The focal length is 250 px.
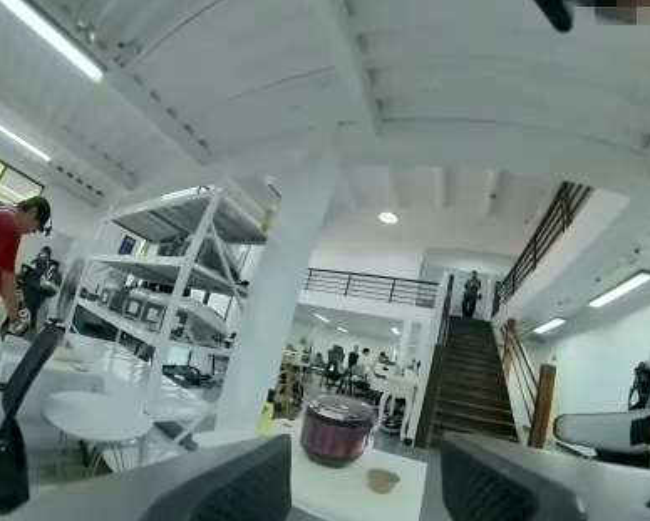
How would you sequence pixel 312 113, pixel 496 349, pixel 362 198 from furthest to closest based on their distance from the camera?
pixel 362 198
pixel 496 349
pixel 312 113

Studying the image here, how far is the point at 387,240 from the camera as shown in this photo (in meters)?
8.094

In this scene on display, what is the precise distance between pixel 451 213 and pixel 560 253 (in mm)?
5575

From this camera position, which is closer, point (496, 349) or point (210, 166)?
point (210, 166)

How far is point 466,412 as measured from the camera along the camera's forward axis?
2.689 metres

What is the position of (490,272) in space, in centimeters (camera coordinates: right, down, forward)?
(484.6, 17.9, 655.5)

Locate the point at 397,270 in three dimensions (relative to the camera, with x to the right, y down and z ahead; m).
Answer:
(2.247, 0.271, 7.657)

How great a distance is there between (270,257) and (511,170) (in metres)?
1.734

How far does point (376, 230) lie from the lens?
327.54 inches

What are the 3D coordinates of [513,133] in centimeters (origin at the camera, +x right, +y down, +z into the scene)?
(121.8, -94.0, 140.5)

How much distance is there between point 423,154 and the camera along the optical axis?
1698 millimetres

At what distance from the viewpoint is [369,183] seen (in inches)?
289.87

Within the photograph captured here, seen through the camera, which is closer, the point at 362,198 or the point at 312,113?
the point at 312,113

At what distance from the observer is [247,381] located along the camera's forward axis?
1.336m

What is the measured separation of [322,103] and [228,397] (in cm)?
211.0

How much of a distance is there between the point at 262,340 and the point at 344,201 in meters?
7.143

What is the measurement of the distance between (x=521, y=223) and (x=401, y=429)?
23.644 ft

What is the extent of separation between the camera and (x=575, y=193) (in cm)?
218.4

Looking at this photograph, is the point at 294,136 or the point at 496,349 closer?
the point at 294,136

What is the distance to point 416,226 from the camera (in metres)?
7.869

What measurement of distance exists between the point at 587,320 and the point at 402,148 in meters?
4.259

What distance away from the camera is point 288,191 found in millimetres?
1840

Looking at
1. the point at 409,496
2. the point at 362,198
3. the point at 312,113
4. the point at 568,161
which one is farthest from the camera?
the point at 362,198
